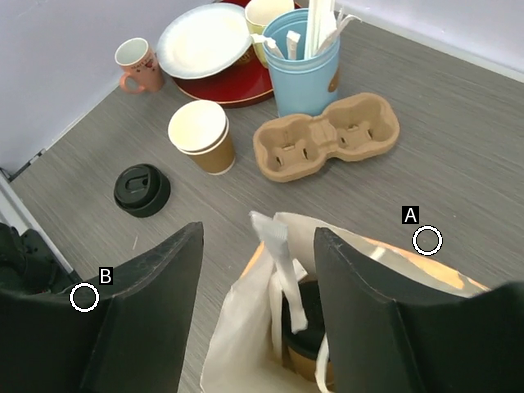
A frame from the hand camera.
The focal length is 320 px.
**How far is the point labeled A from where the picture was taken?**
Around 44.3 cm

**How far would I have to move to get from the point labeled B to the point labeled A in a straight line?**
Around 46.4 cm

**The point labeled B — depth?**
Around 6.4 cm

